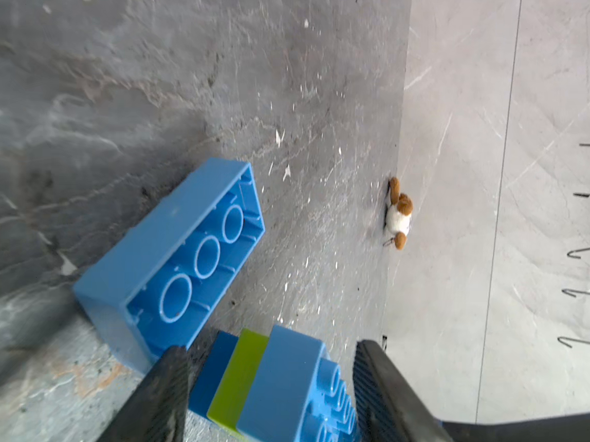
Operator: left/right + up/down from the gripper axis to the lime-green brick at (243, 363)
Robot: Left by 11 mm, down by 35 mm.
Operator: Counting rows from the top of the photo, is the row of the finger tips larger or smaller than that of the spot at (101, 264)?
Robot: Larger.
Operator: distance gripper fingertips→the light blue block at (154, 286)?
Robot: 38 mm.
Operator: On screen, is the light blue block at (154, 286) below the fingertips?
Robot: No.
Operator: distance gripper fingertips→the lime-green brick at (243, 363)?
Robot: 45 mm.
